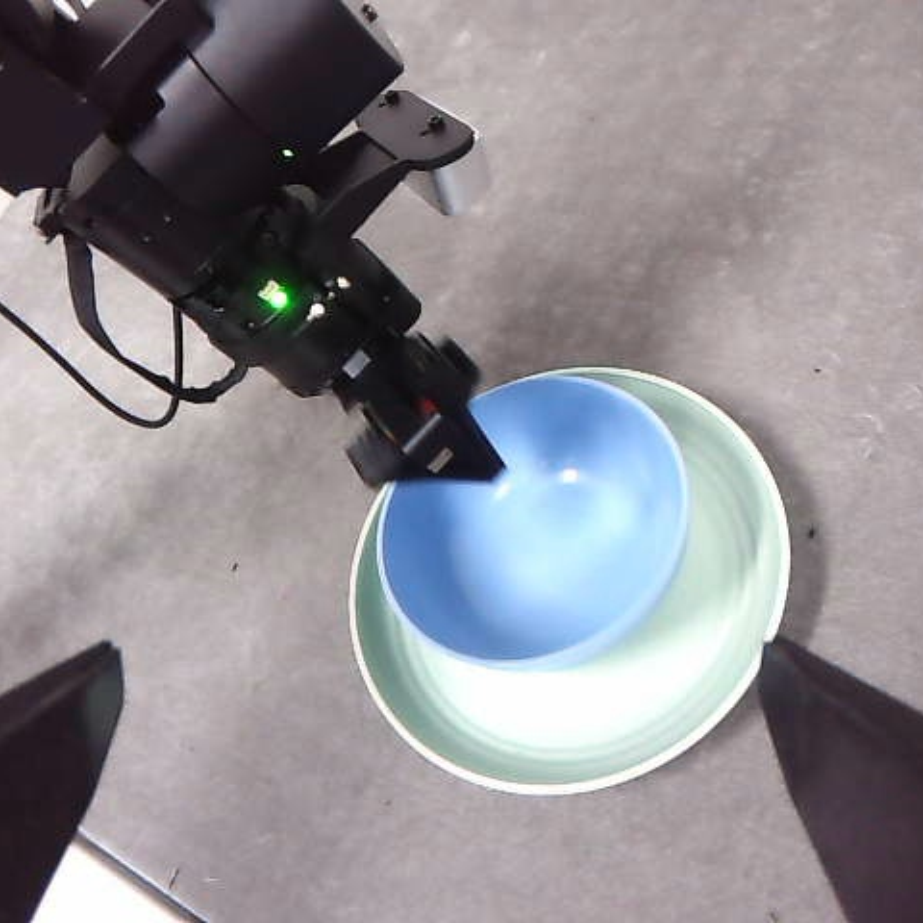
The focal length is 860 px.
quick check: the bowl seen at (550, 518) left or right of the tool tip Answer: Right
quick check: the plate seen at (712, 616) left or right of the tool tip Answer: Right
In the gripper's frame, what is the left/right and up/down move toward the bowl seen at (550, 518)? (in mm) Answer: Right by 52mm / down by 103mm
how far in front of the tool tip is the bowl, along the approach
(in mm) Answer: About 269mm
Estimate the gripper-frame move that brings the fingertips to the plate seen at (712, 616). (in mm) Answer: Right by 113mm / down by 120mm / forward by 209mm
